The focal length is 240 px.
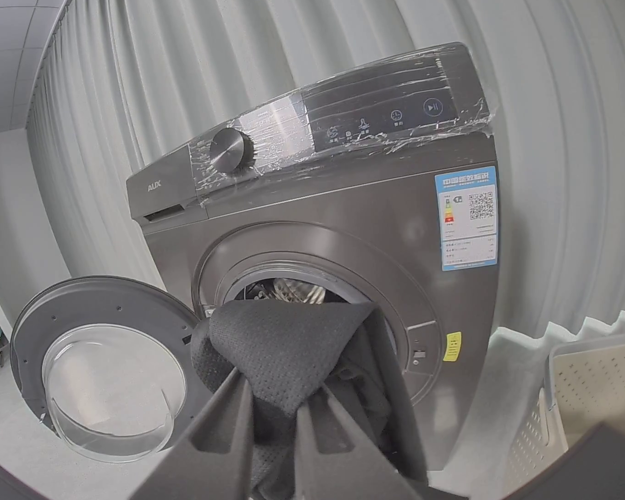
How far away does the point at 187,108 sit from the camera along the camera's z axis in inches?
32.22

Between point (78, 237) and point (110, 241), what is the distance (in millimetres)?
1015

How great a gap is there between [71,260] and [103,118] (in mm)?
2781

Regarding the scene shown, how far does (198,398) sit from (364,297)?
427 millimetres

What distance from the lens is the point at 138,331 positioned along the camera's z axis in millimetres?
358

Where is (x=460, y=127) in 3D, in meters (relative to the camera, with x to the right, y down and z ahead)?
(0.147, -0.114, 0.199)

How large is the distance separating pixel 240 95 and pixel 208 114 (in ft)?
0.563

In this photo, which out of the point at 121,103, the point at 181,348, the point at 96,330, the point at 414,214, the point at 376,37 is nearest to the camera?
the point at 414,214

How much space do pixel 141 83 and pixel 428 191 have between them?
1.387 metres

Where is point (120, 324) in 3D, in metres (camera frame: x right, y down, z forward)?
(-0.340, 0.142, 0.336)

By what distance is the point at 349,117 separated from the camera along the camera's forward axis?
231 mm

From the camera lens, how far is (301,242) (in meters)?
0.323

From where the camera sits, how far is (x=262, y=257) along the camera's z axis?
35.6cm

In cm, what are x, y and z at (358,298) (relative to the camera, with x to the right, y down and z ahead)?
(6.4, 6.5, 32.5)

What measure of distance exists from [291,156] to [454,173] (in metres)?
0.177

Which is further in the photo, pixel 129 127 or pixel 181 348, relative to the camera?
pixel 129 127

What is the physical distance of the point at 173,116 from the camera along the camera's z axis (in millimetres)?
861

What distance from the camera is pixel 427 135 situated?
8.38 inches

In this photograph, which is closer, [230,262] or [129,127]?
[230,262]

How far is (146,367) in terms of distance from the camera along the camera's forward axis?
36.9cm

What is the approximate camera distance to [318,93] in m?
0.235

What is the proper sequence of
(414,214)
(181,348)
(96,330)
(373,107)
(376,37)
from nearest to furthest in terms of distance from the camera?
(373,107), (414,214), (96,330), (181,348), (376,37)

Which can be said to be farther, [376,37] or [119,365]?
[376,37]
